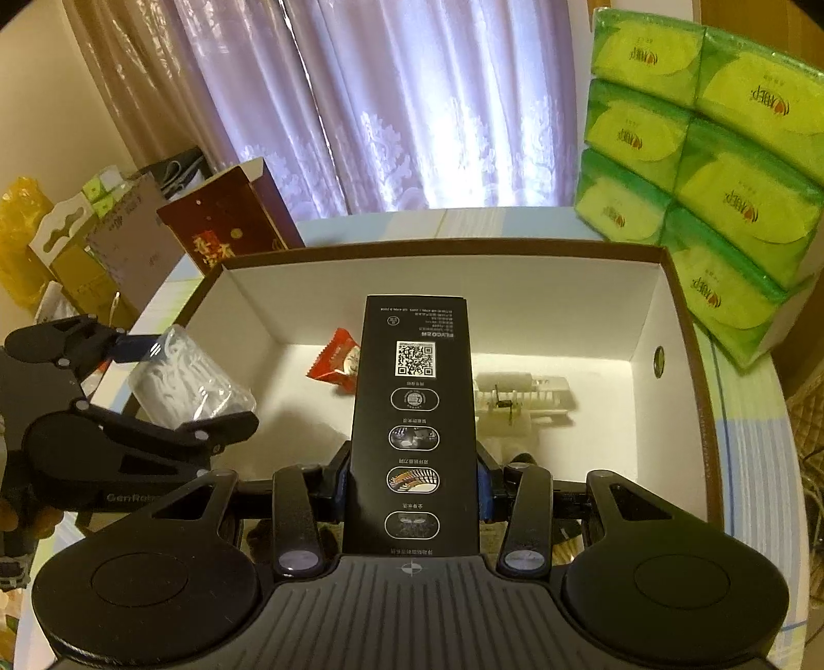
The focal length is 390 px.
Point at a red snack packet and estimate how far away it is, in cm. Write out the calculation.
Pixel: (336, 366)
Edge pixels: (330, 382), (349, 333)
Size in pixels = √((349 − 330)² + (382 − 333)²) = 53 px
True size ≈ 4.4 cm
Distance = focal length × true size ÷ size in pixels = 390 × 4.4 ÷ 53 = 32.4 cm
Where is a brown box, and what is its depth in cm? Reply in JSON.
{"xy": [236, 215], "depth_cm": 32.5}
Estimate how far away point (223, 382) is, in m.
0.199
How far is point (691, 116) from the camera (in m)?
0.198
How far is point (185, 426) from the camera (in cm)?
16.1
